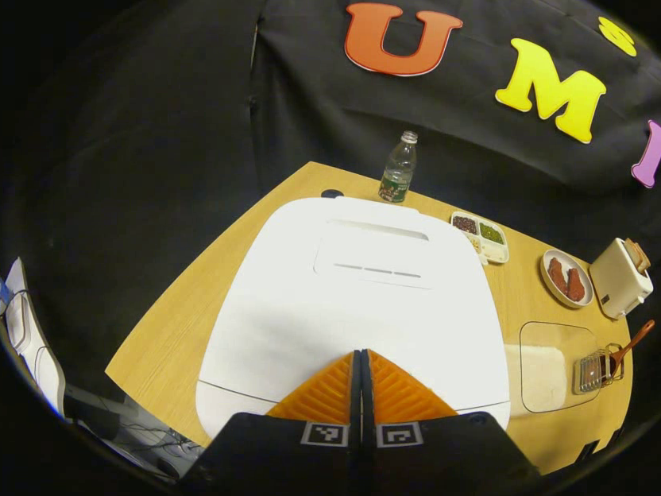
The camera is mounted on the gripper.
Q1. Please determine whether the point at (389, 137) is closer to the camera than the point at (208, 404). Write 1 for yes and 0 for no.
A1. 0

Q2. I'm wondering how far the point at (535, 152) is from the point at (208, 404). Measure in cm.
A2. Between the point at (208, 404) and the point at (535, 152), the distance is 88.6 centimeters.

Q3. What's the camera depth reading for the point at (510, 84) (cm)?
A3. By my estimate, the point at (510, 84) is 41.5 centimeters from the camera.

Q4. Can you tell how far the point at (535, 152) is from the camera (cm)?
A4. The distance between the camera and the point at (535, 152) comes out to 50.9 centimeters.

Q5. Depth of the point at (207, 140) from the viewer (cm)?
A5. The point at (207, 140) has a depth from the camera of 62.3 centimeters.

